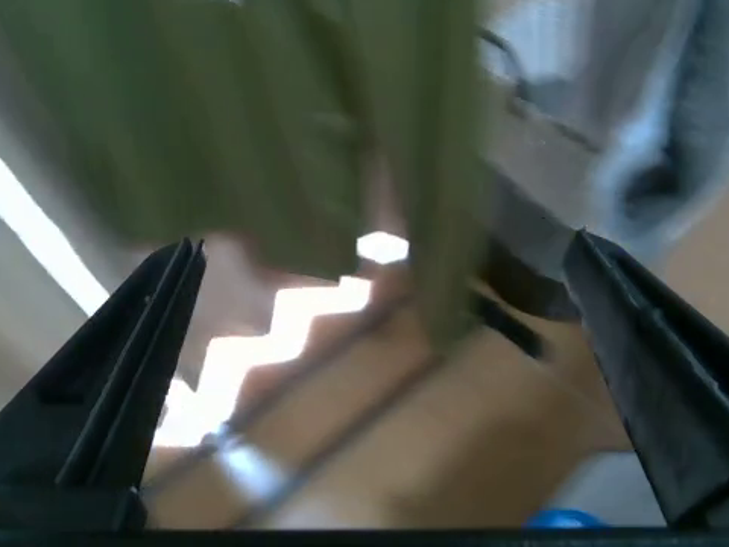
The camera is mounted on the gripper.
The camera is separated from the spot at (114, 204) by 22 inches.
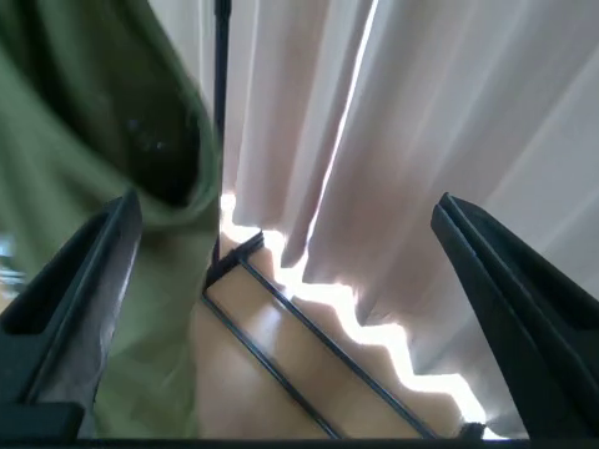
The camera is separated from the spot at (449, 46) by 21 inches.
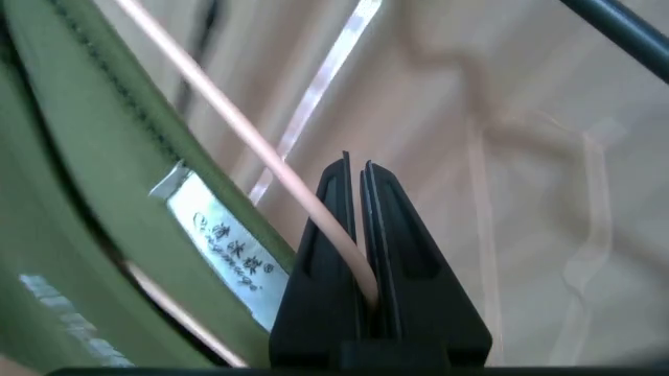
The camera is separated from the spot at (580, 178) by 18 inches.
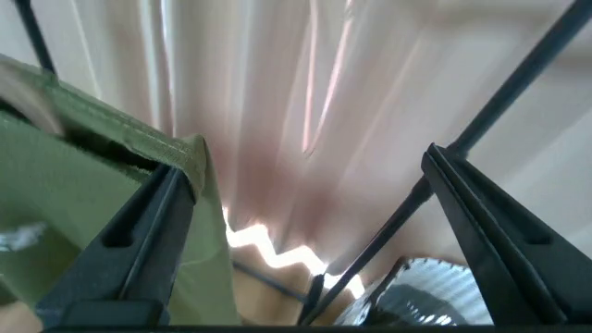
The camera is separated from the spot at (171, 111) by 29 inches.
